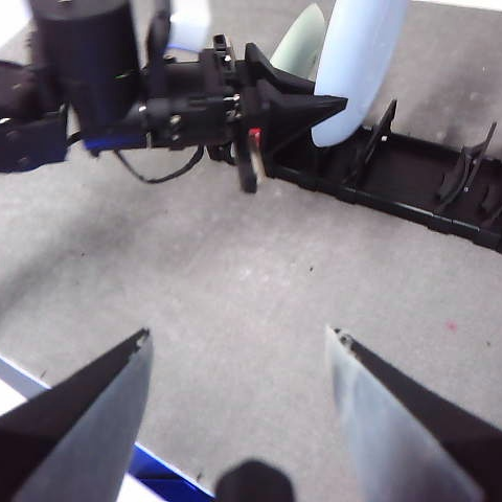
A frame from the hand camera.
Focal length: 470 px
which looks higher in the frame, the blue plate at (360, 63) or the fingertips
the blue plate at (360, 63)
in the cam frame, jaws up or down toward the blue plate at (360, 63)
up
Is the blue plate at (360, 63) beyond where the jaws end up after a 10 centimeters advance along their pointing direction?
yes
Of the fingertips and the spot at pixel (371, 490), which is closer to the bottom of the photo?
the spot at pixel (371, 490)
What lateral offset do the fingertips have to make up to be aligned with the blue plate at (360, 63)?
9 centimeters to the right
